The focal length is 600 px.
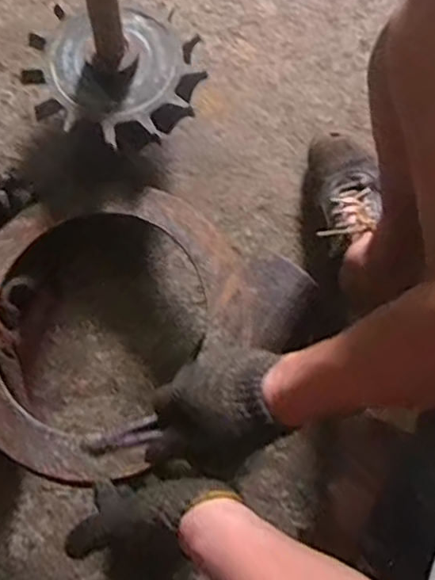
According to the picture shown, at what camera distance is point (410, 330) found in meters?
0.472

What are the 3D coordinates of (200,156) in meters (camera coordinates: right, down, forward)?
(-0.024, -0.195, 0.852)

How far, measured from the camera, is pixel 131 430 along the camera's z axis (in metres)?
0.612

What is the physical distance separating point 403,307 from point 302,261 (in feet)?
1.245

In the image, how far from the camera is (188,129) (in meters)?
0.853

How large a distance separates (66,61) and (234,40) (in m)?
0.283

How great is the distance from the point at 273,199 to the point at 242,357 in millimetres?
308

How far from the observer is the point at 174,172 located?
84.2cm

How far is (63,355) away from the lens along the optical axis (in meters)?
0.796

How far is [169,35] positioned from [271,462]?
1.845 feet

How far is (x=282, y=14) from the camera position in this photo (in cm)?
89.4

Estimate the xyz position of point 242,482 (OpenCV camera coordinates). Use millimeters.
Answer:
(29, 231, 814)

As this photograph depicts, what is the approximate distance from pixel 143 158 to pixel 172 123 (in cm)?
6.6

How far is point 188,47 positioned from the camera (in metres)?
0.751

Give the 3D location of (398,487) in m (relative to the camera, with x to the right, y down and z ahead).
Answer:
(0.162, 0.172, 0.603)

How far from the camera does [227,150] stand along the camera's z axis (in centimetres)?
85.6

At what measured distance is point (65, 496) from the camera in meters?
0.785
